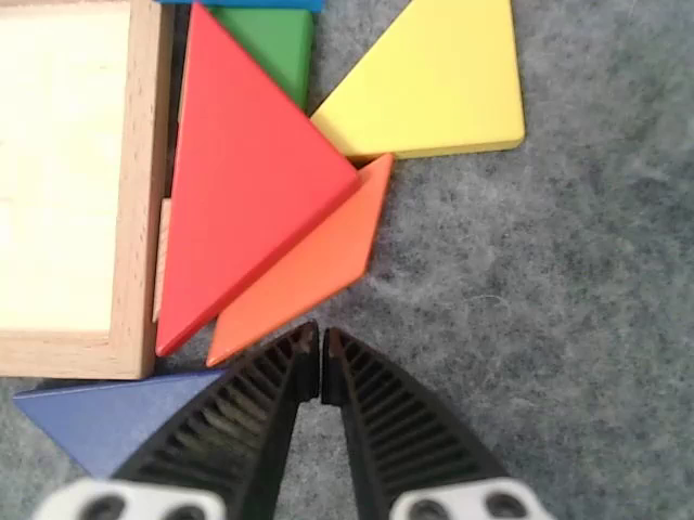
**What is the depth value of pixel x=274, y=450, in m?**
Close to 0.094 m.

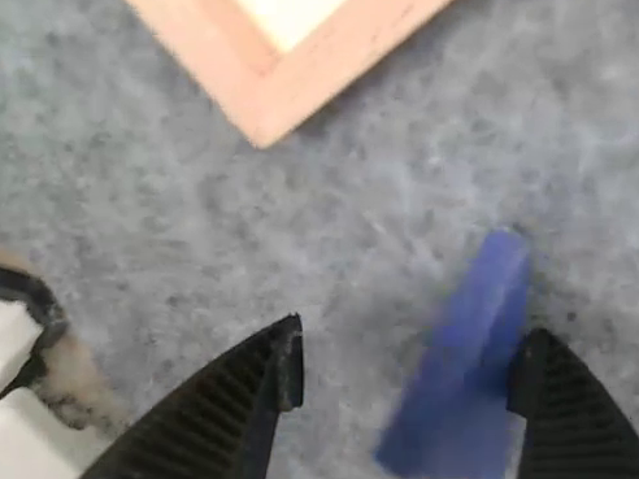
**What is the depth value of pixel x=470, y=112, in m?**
Close to 0.096 m.

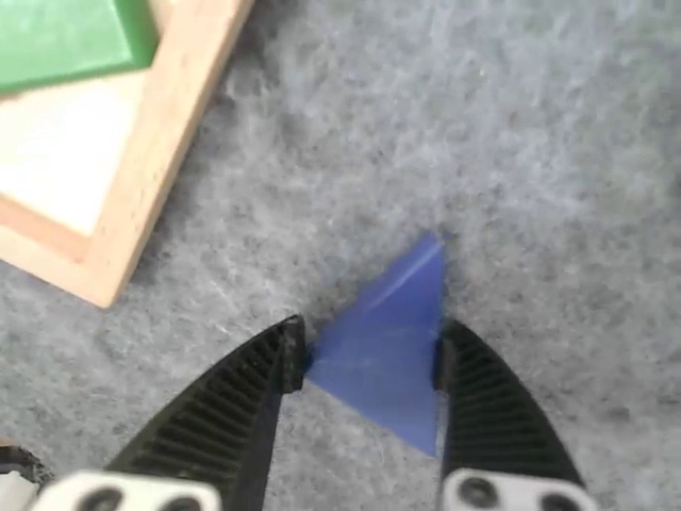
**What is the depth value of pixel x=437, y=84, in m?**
Close to 0.093 m.

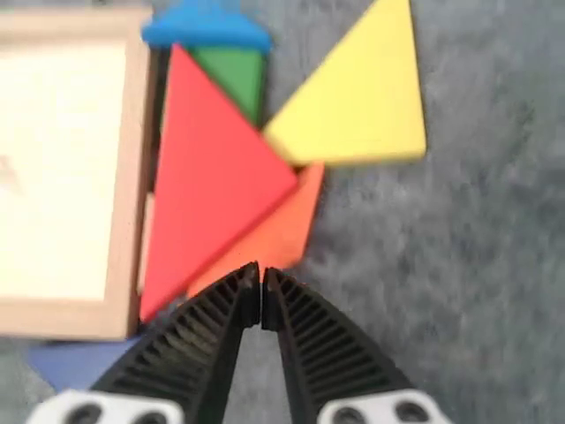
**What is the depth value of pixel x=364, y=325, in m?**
Close to 0.135 m.

